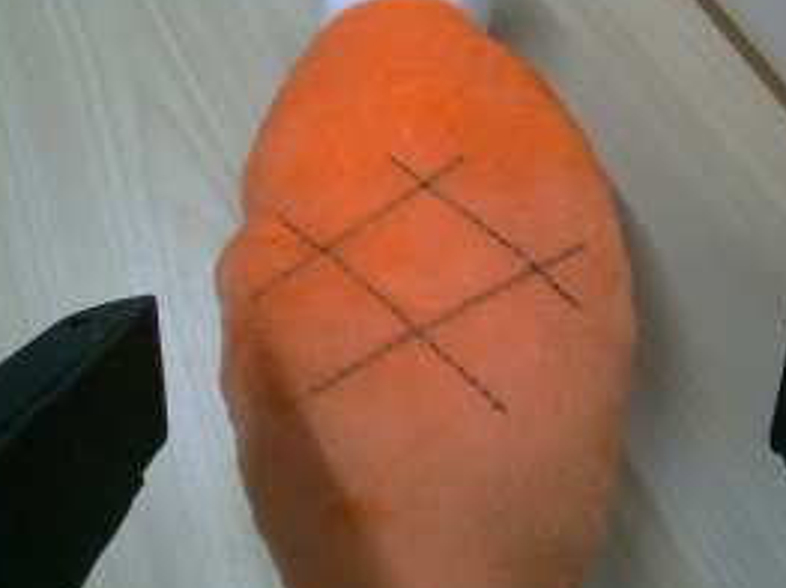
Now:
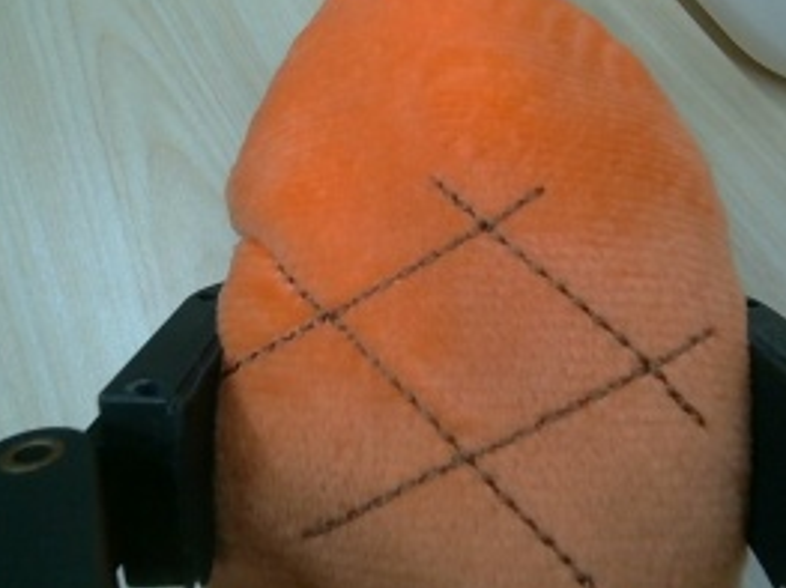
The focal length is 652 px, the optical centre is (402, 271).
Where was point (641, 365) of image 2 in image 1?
moved
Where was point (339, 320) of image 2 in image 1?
moved
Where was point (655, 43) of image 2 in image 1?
out of view
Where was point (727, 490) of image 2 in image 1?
moved
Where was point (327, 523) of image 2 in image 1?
moved
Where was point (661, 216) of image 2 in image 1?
moved
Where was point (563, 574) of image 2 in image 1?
moved
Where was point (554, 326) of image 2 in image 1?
moved
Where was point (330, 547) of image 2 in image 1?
moved
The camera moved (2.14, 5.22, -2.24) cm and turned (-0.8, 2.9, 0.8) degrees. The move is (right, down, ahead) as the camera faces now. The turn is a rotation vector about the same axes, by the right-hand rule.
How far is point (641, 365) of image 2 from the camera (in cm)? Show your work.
In image 1: it moved, so can't triangulate
Depth by eye ≈ 6.8 cm
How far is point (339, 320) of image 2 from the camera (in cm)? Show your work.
In image 1: it moved, so can't triangulate
Depth by eye ≈ 7.1 cm
